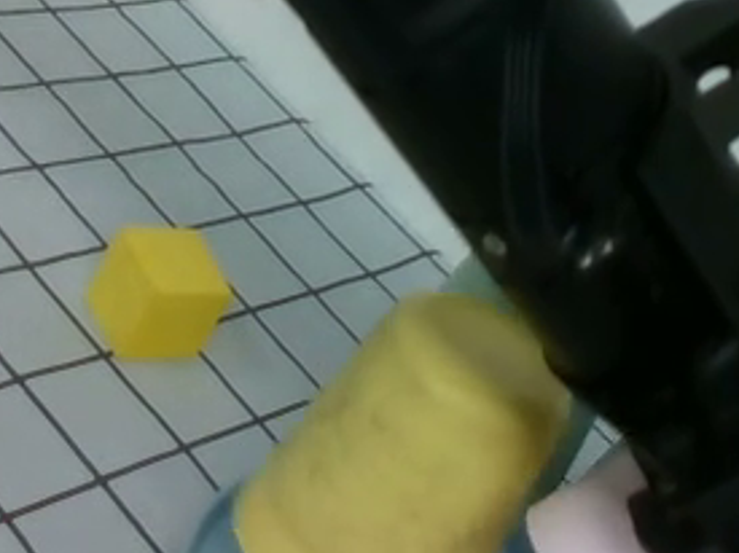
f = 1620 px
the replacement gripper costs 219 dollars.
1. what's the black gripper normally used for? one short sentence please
it's used for grabbing and moving objects.
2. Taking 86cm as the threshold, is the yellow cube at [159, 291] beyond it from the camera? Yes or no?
no
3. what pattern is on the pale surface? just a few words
a grid of dark lines
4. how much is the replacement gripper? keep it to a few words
219 dollars
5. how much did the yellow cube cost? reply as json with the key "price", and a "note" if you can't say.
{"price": null, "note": "can't tell from the photo"}
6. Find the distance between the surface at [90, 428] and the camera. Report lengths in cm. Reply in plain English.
In this image, the depth of the surface at [90, 428] is roughly 50.8cm.
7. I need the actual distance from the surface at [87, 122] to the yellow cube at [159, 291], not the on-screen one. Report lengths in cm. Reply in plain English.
The vector from the surface at [87, 122] to the yellow cube at [159, 291] has a length of 13.0cm.
